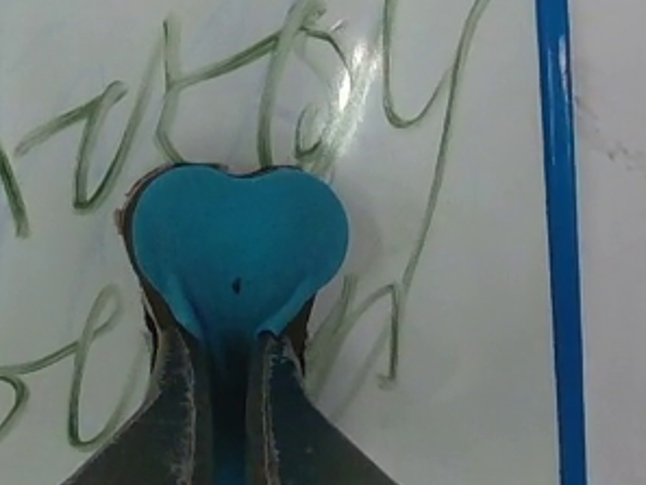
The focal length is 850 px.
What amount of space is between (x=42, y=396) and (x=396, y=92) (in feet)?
0.48

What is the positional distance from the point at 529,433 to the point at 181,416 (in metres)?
0.17

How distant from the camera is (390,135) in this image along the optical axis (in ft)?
0.90

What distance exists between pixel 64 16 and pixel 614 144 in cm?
18.7

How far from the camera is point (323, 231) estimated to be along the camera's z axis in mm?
144

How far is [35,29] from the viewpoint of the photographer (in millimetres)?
281

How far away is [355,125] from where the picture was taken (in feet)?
0.91

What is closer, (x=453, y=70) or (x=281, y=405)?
(x=281, y=405)

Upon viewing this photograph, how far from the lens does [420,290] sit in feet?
0.85

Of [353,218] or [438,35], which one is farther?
[438,35]

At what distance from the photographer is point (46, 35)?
28.0 cm

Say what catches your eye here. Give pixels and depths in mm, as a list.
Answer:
- teal heart-shaped eraser (235,242): 142 mm

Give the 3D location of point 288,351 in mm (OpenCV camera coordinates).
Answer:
(-6, 17, 133)

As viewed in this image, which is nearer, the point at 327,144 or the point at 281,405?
the point at 281,405

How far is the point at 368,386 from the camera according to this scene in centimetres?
24.8

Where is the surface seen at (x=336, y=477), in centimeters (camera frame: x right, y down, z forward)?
(0.1, 2.4, 8.6)

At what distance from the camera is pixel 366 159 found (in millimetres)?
272

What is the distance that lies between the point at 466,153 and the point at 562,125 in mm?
33
